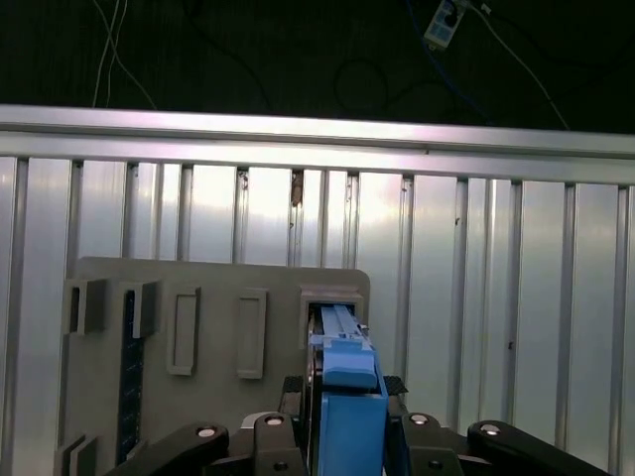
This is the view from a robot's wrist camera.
[request] Please tell me the depth of the spot at x=347, y=398 as seen from the camera. Tell me briefly.
[reply] It's about 12.3 cm away.
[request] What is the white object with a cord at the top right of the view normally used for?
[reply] It looks like a power strip, which is used to plug in electrical devices.
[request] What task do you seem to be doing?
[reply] Fitting or removing a blue part on a grey board
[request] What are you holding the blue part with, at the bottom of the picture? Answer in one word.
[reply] Gripper
[request] What depth does the camera see the point at x=127, y=368 at? Tell me briefly.
[reply] Its depth is about 25.5 cm.
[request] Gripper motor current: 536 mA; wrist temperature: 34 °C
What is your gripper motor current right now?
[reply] 536 mA
